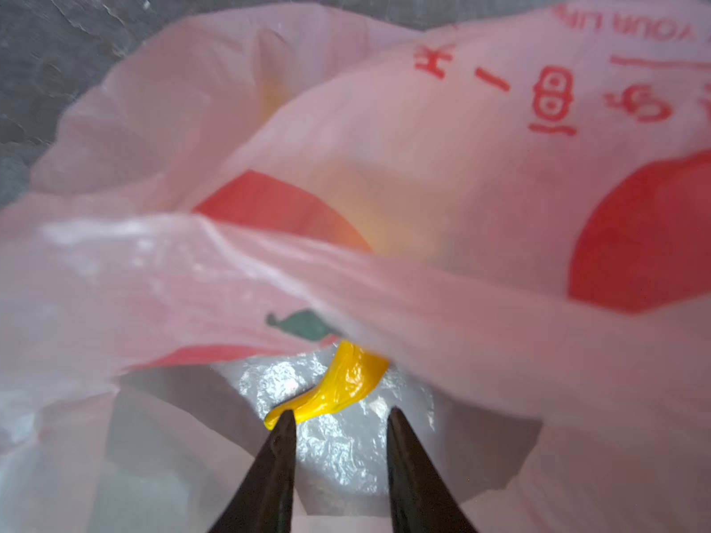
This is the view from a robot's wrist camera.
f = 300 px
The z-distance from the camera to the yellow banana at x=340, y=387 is fifteen centimetres.
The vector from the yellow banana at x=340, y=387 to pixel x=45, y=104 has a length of twenty-seven centimetres.
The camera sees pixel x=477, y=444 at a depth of sixteen centimetres.
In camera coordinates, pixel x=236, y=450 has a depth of sixteen centimetres.
